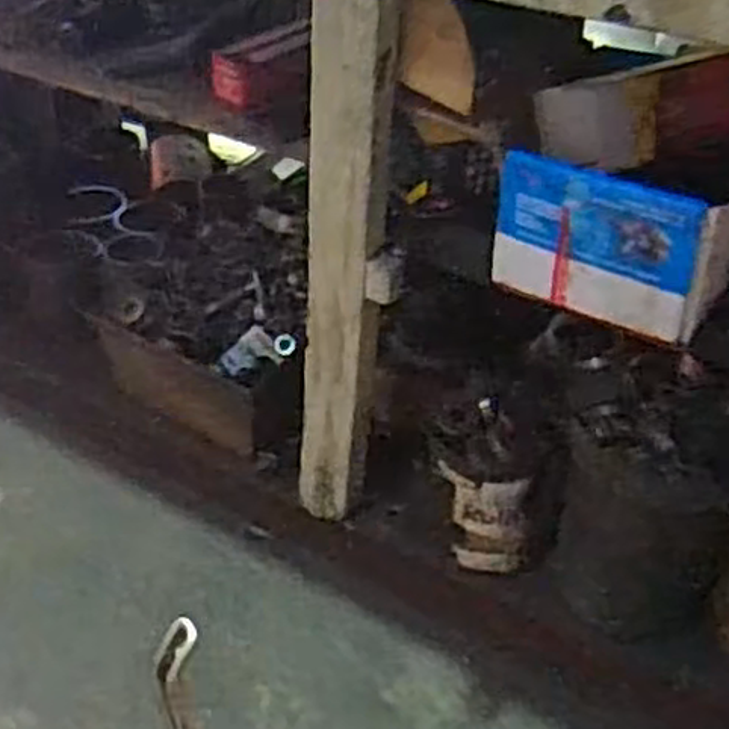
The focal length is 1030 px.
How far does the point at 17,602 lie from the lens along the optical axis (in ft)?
3.94

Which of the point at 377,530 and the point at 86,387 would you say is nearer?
the point at 377,530

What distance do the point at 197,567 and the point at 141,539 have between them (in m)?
0.09

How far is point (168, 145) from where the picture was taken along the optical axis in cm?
176.7

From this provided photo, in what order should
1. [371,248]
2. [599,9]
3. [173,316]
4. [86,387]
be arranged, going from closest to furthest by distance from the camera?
[599,9] < [371,248] < [173,316] < [86,387]

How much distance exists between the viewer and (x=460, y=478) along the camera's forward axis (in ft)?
3.62

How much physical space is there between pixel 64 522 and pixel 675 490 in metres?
0.71

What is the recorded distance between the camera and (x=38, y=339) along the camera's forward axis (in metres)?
1.46

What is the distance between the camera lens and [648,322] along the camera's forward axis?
92.7cm

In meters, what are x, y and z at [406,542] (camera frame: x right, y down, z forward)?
(0.046, 0.201, 1.217)

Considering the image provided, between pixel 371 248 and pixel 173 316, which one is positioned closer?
pixel 371 248

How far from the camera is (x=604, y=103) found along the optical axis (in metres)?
0.95

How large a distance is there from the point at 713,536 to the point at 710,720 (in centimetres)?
18.5

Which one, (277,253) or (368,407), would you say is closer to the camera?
(368,407)

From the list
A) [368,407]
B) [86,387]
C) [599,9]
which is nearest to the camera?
[599,9]

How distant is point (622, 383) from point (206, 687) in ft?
1.75

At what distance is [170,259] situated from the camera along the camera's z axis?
133.0 cm

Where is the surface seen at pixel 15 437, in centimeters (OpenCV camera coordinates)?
(-46.7, 9.8, 137.2)

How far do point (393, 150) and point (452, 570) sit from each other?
0.48 meters

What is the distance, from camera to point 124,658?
116.8cm

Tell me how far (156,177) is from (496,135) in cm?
89.1

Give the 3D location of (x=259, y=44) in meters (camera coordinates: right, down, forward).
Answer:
(-0.118, -0.362, 1.136)

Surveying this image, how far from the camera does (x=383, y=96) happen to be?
0.91 metres
